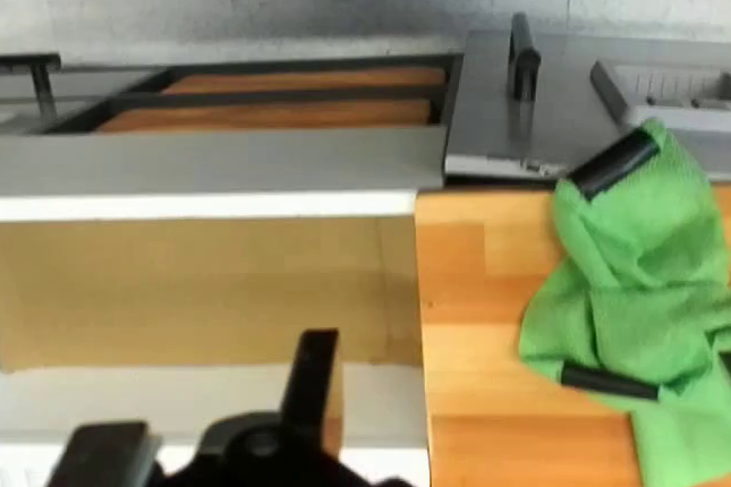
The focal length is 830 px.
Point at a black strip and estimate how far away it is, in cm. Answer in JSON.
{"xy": [597, 381], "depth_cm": 43.5}
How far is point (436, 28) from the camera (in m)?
0.970
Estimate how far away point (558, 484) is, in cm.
50.5
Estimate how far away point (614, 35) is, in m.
0.950
